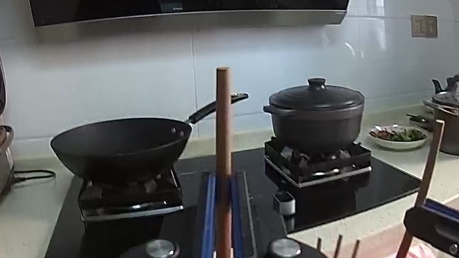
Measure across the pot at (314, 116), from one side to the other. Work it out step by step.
Real size: about 17.7 cm
Opposite edges: (306, 152), (318, 78)
Apparent size = sqrt((318 - 306)^2 + (152 - 78)^2) = 75 px
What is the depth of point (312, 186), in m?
0.721
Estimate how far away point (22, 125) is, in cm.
88.6
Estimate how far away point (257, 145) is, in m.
1.024
